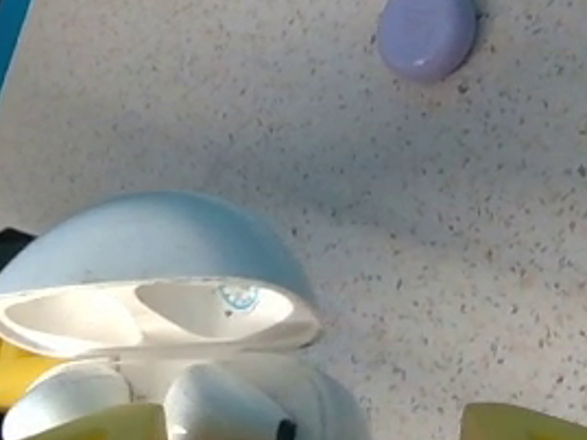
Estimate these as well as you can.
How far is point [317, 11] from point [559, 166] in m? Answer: 0.175 metres
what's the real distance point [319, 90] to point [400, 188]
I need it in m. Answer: 0.081 metres
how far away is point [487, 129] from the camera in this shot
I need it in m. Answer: 0.368 metres
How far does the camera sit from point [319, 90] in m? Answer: 0.445 metres
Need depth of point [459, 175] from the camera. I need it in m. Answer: 0.375 metres
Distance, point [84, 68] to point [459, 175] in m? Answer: 0.345 metres
